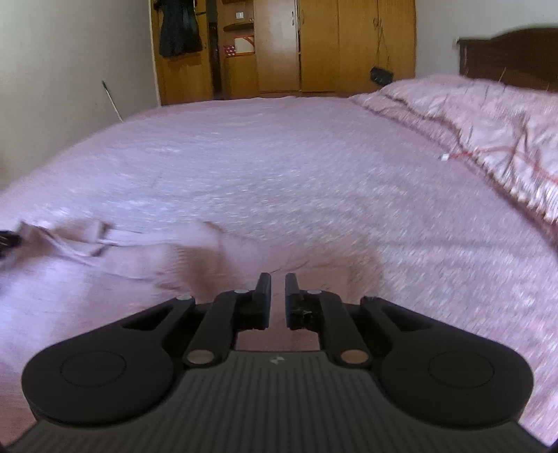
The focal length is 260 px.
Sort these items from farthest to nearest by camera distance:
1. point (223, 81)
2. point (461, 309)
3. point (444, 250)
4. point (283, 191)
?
point (223, 81)
point (283, 191)
point (444, 250)
point (461, 309)

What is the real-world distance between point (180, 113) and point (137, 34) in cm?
242.6

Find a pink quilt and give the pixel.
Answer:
(488, 118)

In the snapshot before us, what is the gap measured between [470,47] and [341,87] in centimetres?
140.0

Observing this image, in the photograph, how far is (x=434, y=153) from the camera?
56.6cm

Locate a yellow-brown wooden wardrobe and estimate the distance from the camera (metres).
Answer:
(314,45), 2.150 metres

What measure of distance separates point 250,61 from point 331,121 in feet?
6.923

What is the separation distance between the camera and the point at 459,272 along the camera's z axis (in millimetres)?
245

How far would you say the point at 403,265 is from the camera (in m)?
0.263

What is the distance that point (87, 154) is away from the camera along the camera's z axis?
0.675 meters

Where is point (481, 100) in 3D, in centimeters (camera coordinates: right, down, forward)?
(73.7, -41.7, 66.1)

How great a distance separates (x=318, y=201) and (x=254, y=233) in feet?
0.377

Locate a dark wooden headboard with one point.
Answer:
(513, 52)

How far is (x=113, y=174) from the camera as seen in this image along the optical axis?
0.504 m

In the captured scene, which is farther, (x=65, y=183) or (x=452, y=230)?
(x=65, y=183)

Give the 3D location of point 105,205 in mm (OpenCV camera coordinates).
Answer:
(-308, -17, 388)

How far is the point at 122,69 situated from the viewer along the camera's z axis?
2.134 m

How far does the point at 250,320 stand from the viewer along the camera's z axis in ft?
0.298

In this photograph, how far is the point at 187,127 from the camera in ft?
2.639

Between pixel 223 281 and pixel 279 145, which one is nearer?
pixel 223 281
